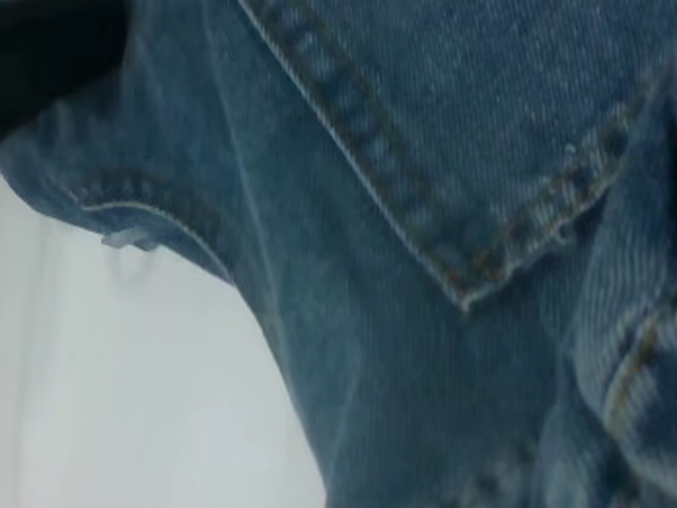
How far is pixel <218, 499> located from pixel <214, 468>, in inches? About 0.4 in.
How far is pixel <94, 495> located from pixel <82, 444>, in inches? About 0.7 in.
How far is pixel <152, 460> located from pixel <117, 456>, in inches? About 0.8 in.
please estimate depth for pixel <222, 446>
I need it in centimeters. Approximately 32.9 cm.
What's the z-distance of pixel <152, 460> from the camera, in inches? It's roughly 13.9 in from the lens.
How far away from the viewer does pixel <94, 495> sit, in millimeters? Depth: 380 mm.
